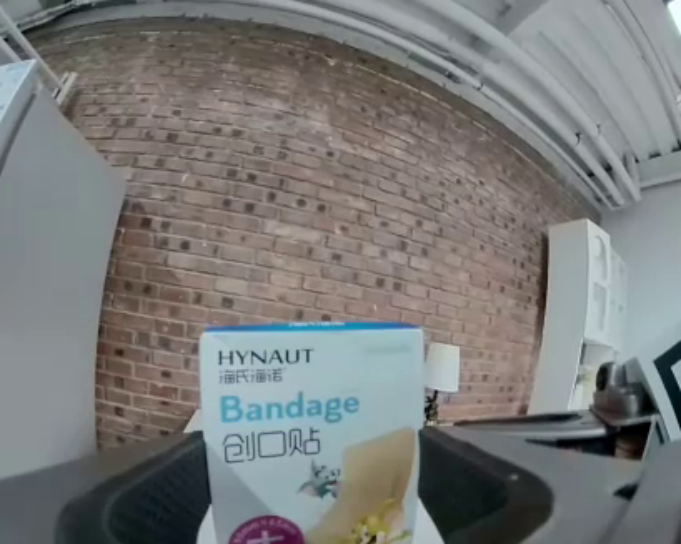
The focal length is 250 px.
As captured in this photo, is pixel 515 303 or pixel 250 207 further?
pixel 515 303

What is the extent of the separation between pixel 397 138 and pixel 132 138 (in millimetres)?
1092

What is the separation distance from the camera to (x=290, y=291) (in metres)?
0.878

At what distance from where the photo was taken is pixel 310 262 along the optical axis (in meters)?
0.914

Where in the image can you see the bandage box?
[313, 464]

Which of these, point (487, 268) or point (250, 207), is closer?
point (250, 207)

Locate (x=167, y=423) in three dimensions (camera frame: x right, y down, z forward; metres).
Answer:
(-0.619, 0.528, 0.668)

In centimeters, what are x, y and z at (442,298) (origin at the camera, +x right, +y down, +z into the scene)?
(46.0, 11.2, 110.0)

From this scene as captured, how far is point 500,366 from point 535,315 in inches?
17.29

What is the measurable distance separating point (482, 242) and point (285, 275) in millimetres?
994

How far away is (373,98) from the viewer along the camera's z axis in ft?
3.596

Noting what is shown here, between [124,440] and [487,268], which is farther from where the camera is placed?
[487,268]

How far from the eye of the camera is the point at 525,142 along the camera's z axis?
1510 millimetres

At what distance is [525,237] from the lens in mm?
1368

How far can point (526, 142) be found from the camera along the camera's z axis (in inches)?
59.86

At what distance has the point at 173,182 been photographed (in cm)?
77.7

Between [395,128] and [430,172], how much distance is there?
255mm

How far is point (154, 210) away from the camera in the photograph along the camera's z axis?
74.5 centimetres
